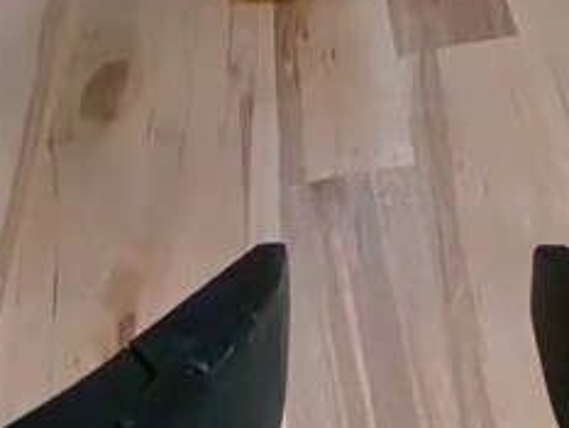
**Question:** Please report the distance between the lens and the spot at [453, 8].
A: 289 millimeters
B: 587 millimeters
**Answer:** A

**Question:** Tell me the distance from the viewpoint to the spot at [128, 272].
A: 254 millimeters
B: 526 millimeters
**Answer:** A

**Question:** depth check: the spot at [389, 358] vs the spot at [543, 40], which is farther
A: the spot at [389, 358]
B: the spot at [543, 40]
**Answer:** B

**Question:** What's the length of the vector from the spot at [496, 204] to the spot at [326, 157]?
A: 58 millimeters
B: 31 millimeters
**Answer:** A

**Question:** Give me the depth of the spot at [548, 118].
A: 250 millimeters
B: 458 millimeters
**Answer:** A

